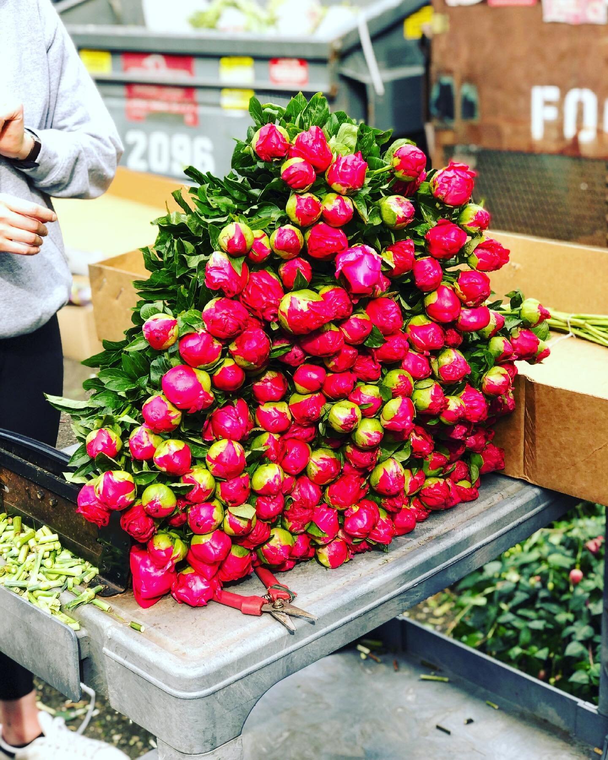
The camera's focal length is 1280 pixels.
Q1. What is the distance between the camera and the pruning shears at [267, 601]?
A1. That's 183.4 centimeters.

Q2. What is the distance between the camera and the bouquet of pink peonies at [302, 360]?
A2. That's 185.6 centimeters.

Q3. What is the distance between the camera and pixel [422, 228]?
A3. That's 192.6 centimeters.

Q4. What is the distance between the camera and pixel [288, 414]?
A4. That's 186.6 centimeters.

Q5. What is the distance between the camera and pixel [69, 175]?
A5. That's 221.8 centimeters.

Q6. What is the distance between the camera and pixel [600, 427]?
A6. That's 202.4 centimeters.

